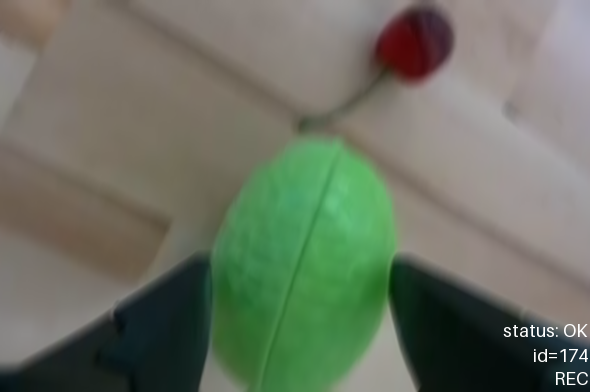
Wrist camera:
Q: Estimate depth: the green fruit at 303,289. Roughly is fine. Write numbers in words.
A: ten centimetres
